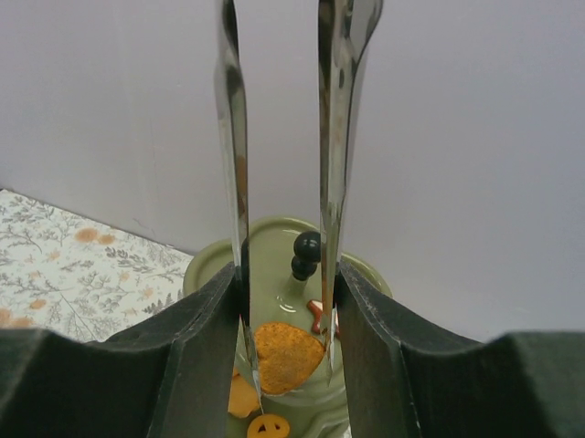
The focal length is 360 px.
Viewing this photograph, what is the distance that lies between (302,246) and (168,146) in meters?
0.340

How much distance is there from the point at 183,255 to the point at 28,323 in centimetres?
26.1

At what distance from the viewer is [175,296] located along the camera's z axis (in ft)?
2.040

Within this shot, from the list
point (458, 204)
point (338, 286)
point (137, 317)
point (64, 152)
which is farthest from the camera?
point (64, 152)

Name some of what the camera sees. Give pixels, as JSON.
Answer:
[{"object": "orange biscuit", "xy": [286, 354]}]

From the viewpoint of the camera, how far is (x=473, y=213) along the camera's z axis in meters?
0.472

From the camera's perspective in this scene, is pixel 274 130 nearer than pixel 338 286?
No

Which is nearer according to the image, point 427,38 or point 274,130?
point 427,38

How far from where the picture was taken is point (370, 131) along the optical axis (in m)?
0.439

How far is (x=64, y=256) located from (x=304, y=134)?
50.0 centimetres

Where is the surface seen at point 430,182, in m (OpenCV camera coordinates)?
(0.178, -0.053, 0.461)

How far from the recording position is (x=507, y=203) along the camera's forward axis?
1.476ft

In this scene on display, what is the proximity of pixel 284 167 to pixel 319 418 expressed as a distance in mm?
315

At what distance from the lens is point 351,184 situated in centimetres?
49.6

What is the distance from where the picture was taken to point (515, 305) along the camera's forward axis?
55.7 cm

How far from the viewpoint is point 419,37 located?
1.191 feet

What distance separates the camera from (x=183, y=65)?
1.478 ft

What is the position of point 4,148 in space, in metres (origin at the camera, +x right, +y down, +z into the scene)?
(-0.546, -0.141, 0.672)
